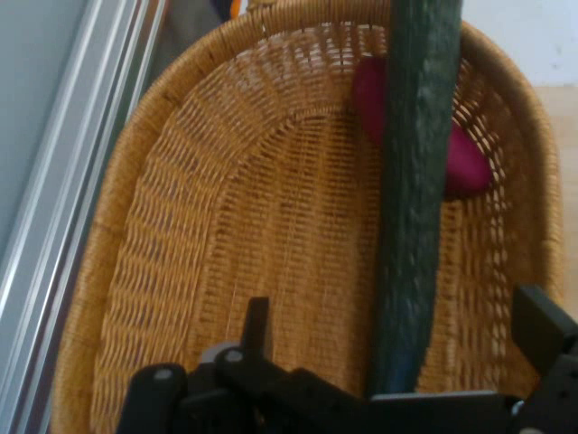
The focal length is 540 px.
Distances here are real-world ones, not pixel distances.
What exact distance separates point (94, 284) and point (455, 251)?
0.222 m

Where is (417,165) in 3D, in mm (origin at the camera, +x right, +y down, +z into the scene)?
(61, -24, 259)

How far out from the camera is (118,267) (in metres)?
0.349

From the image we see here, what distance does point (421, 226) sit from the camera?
0.862ft

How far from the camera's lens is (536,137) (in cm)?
28.4

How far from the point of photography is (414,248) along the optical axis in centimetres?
26.4

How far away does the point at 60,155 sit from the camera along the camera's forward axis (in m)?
0.423

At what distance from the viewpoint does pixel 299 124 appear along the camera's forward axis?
0.403m

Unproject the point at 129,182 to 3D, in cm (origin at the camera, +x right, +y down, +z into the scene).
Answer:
(-10.4, -2.2, 35.6)

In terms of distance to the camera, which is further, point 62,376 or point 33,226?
point 33,226

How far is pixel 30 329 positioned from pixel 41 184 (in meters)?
0.107

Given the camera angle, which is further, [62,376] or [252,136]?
[252,136]

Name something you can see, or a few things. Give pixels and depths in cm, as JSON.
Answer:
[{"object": "long dark cucumber", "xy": [416, 181], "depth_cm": 26.0}]

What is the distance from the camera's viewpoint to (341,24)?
14.33 inches

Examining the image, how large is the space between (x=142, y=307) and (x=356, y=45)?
22.5cm

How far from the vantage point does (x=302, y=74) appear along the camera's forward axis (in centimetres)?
39.0

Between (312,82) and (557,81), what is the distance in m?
0.166
